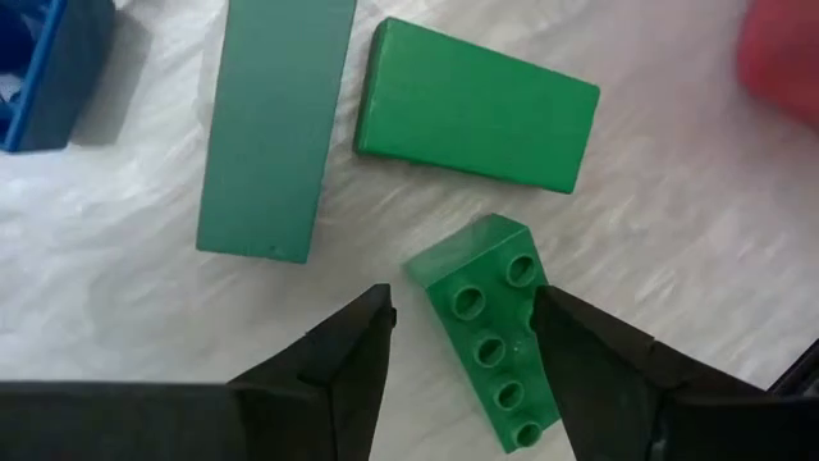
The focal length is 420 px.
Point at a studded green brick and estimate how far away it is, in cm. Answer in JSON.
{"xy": [493, 334], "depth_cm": 11.1}
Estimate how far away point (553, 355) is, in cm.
9.1
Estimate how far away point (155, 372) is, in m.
0.106
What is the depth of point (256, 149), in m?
0.089
